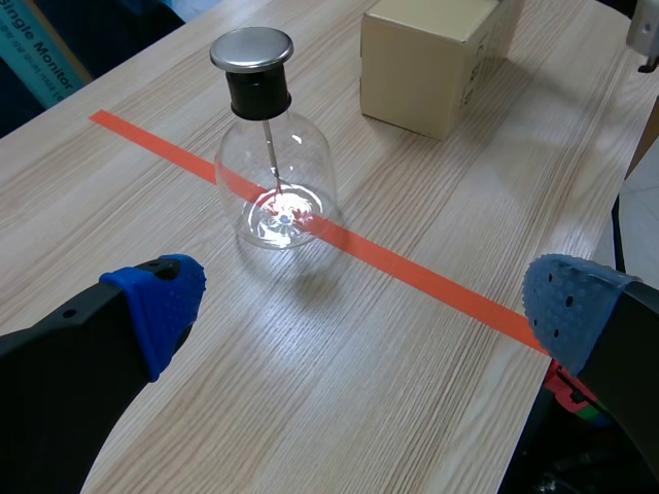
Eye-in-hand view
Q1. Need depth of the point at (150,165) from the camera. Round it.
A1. roughly 41 cm

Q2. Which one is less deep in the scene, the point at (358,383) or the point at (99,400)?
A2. the point at (99,400)

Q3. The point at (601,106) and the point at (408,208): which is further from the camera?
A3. the point at (601,106)

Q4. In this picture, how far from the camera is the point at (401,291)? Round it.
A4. roughly 31 cm

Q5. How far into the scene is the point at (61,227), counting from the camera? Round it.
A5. roughly 37 cm

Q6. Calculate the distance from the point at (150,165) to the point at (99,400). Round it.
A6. roughly 38 cm

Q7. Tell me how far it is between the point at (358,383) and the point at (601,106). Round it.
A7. roughly 38 cm

